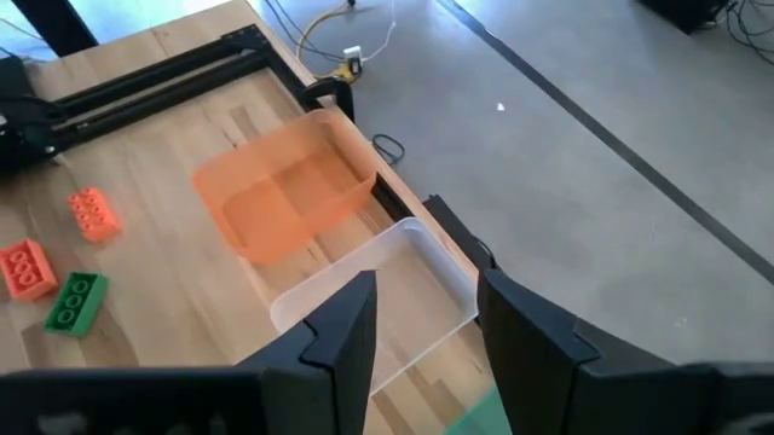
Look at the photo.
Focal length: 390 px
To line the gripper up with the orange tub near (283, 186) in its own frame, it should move 6.2 inches left and 3.4 inches down.
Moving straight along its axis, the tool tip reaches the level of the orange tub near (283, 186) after 15.7 inches.
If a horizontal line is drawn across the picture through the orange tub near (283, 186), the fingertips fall below it.
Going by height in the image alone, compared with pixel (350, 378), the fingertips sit higher.
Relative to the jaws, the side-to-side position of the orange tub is 6.2 inches left.
